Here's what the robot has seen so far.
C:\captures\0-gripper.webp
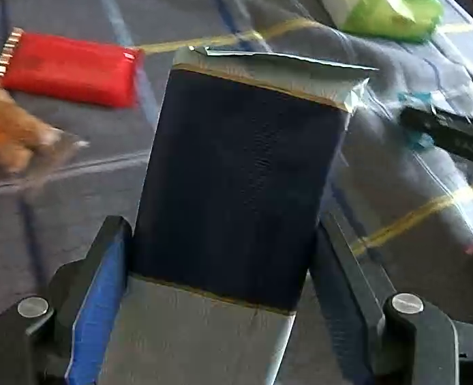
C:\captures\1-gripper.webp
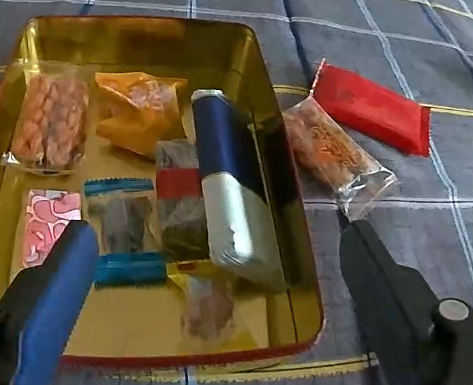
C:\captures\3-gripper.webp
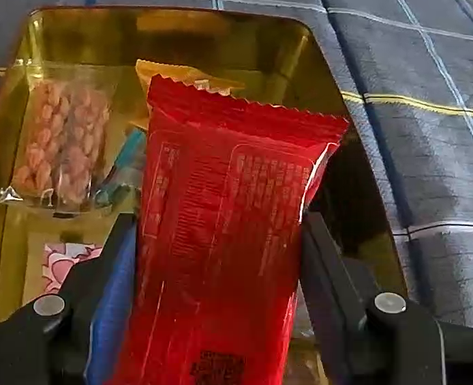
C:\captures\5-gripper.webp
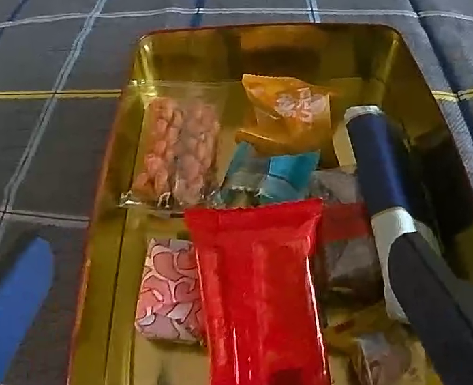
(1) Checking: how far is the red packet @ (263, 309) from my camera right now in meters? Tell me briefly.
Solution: Looks like 0.175 m.
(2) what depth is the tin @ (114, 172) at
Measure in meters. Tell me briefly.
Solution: 0.206 m.
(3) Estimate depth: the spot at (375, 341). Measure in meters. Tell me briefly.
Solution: About 0.170 m from the camera.
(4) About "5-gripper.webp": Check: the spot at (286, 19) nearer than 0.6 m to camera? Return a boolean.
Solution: True
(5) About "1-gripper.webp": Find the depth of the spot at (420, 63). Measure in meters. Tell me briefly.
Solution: Roughly 0.401 m.
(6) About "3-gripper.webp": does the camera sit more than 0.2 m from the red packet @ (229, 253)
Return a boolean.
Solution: False
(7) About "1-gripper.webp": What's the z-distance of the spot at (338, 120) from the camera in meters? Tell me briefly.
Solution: 0.324 m or so.
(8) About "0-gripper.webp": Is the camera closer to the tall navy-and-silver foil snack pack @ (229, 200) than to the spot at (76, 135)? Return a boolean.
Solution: True
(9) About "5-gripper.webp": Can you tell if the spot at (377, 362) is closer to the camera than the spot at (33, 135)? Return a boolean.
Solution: True
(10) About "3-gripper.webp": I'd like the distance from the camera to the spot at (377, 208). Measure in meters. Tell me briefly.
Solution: Looks like 0.184 m.
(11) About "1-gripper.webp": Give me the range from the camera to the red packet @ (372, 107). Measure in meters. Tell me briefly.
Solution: Roughly 0.324 m.
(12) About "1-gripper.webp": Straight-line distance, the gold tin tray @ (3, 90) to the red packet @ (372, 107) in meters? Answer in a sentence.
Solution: It comes to 0.273 m.
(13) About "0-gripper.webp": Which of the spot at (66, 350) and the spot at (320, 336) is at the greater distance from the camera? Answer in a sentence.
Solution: I'd go with the spot at (320, 336).
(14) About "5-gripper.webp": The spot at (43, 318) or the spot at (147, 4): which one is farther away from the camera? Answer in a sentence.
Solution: The spot at (147, 4) is more distant.
